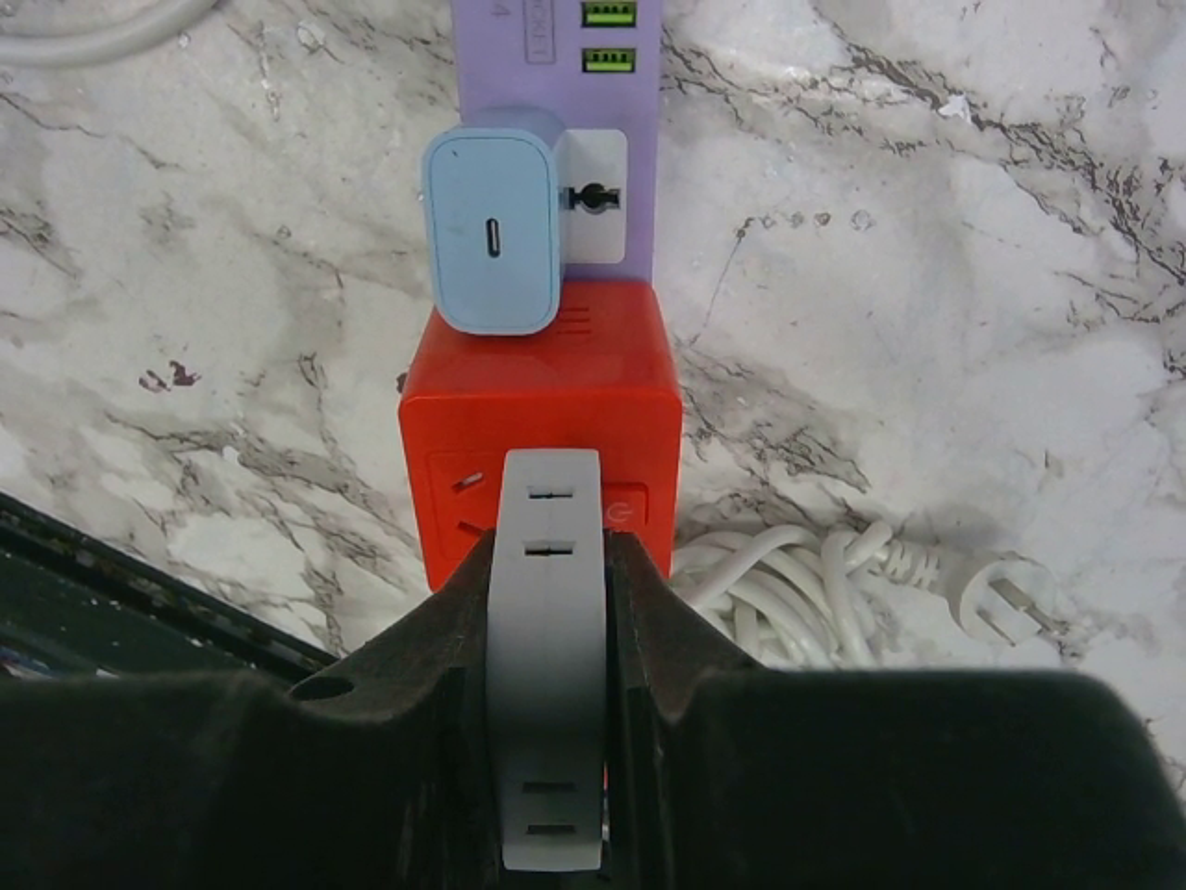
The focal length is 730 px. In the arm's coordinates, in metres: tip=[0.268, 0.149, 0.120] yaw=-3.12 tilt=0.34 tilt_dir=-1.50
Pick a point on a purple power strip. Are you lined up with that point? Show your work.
Purple power strip: pixel (521, 47)
Going straight down, the gripper lands at: (570, 545)
Offset right in the image: about -0.012 m
Offset up in the image: about 0.089 m
Image right, in the arm's axes = (cos(yaw), sin(yaw)) = (cos(-3.12), sin(-3.12)) = (-1.000, -0.022)
Image up, in the arm's axes = (-sin(yaw), cos(yaw)) = (0.022, -1.000)
Move = offset right * image right + offset up * image up = -0.012 * (-1.000, -0.022) + 0.089 * (0.022, -1.000) = (0.014, -0.089) m
Target = tip + move = (0.268, 0.149) + (0.014, -0.089) = (0.282, 0.060) m
Distance to move = sqrt(0.014^2 + (-0.089)^2) = 0.090 m
Lined up (within 0.02 m)? 0.090 >= 0.02, so no
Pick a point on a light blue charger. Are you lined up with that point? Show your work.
Light blue charger: pixel (492, 171)
Going straight down, the gripper lands at: (570, 545)
Offset right in the image: about -0.015 m
Offset up in the image: about 0.067 m
Image right, in the arm's axes = (cos(yaw), sin(yaw)) = (cos(-3.12), sin(-3.12)) = (-1.000, -0.022)
Image up, in the arm's axes = (-sin(yaw), cos(yaw)) = (0.022, -1.000)
Move = offset right * image right + offset up * image up = -0.015 * (-1.000, -0.022) + 0.067 * (0.022, -1.000) = (0.016, -0.067) m
Target = tip + move = (0.268, 0.149) + (0.016, -0.067) = (0.284, 0.082) m
Distance to move = sqrt(0.016^2 + (-0.067)^2) = 0.069 m
Lined up (within 0.02 m)? 0.069 >= 0.02, so no
